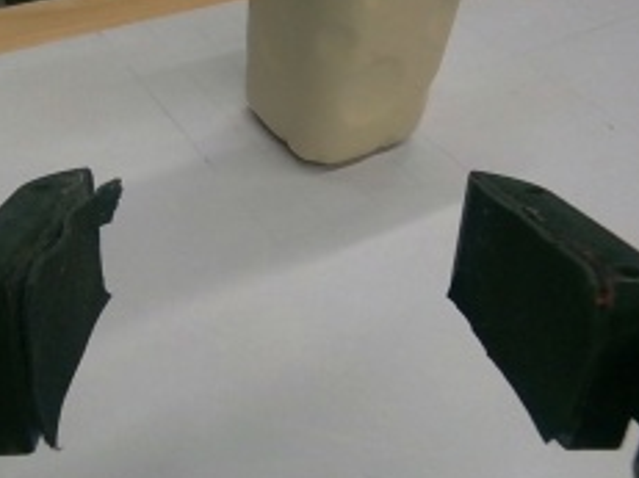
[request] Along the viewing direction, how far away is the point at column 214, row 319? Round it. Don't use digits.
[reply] Twenty-five centimetres
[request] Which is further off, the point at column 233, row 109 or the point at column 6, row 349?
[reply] The point at column 233, row 109
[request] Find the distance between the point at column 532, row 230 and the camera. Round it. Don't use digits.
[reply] Nine centimetres
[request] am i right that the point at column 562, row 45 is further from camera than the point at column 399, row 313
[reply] Yes
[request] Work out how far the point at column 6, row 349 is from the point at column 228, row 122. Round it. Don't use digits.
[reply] Twenty-eight centimetres
